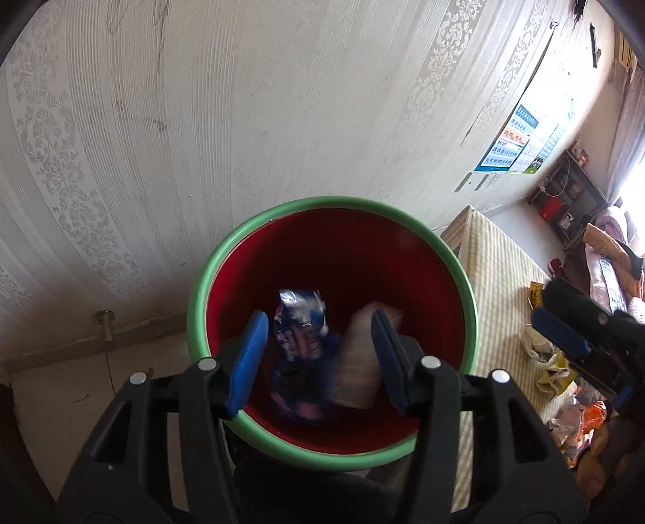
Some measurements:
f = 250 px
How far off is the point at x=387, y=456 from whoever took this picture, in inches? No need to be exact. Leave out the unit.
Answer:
5
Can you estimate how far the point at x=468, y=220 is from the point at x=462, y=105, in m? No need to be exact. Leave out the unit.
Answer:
0.24
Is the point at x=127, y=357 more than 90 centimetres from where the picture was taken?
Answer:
Nope.
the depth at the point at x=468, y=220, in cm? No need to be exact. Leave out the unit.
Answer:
36
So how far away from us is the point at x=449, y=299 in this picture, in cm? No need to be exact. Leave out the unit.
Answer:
22
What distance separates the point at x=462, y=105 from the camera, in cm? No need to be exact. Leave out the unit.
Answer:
37
